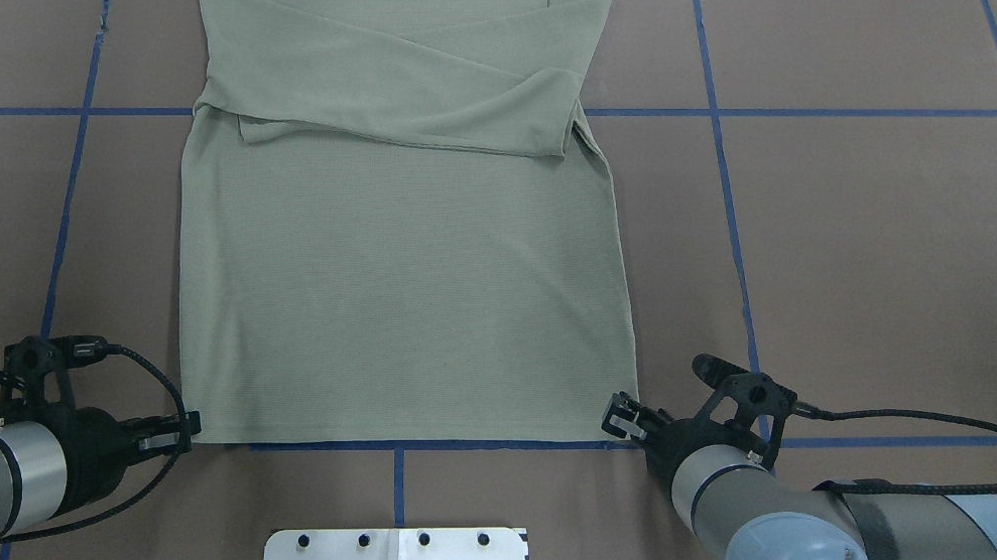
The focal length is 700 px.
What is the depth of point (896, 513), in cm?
46.0
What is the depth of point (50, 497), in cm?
49.7
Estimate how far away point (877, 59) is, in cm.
93.5
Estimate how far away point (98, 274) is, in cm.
82.1
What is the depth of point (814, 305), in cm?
81.9
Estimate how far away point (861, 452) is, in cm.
76.1
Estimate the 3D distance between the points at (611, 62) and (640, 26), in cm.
6.9
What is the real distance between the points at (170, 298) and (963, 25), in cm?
108.7
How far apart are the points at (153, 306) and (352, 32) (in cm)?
42.6
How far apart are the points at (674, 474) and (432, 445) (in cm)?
27.6
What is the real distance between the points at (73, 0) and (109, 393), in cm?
52.7
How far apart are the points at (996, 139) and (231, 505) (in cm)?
102.3
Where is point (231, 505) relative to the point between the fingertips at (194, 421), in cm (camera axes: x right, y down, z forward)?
2.6, 10.0, 4.0
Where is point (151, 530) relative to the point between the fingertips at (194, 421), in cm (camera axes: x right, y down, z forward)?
-5.3, 12.2, 3.0
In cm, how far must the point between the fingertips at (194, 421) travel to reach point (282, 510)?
13.7
